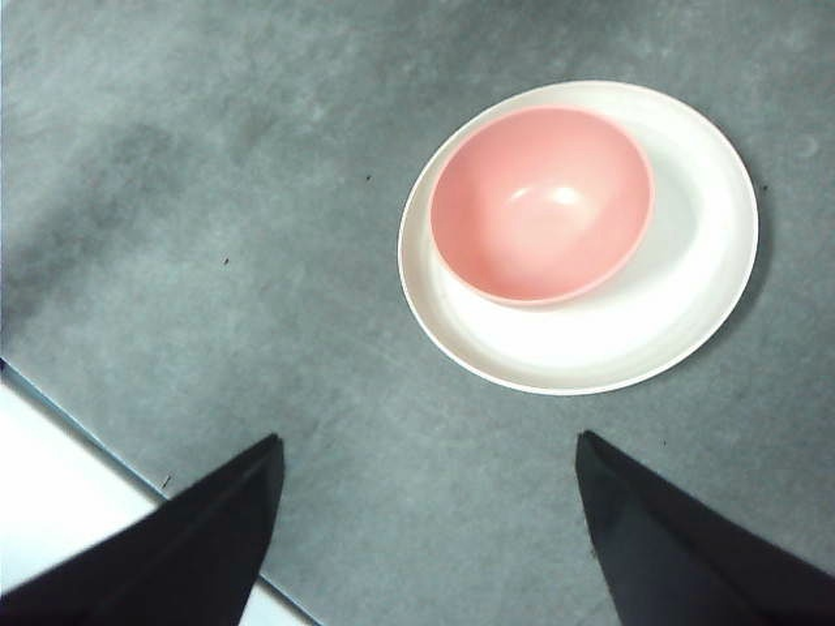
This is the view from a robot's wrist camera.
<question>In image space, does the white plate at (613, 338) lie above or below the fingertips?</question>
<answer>The white plate at (613, 338) appears above the fingertips in the image.</answer>
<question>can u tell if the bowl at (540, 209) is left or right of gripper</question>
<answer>right</answer>
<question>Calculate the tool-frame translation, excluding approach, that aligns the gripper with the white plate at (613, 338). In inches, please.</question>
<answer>Aligning the claw with the white plate at (613, 338) in the tool frame takes 4.1in to the right and 2.5in down.</answer>
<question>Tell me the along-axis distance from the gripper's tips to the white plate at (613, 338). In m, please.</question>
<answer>About 0.200m.</answer>
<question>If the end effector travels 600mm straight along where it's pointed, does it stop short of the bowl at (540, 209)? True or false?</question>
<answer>False</answer>
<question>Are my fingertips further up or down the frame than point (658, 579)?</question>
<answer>In the frame, the fingertips appear further up.</answer>
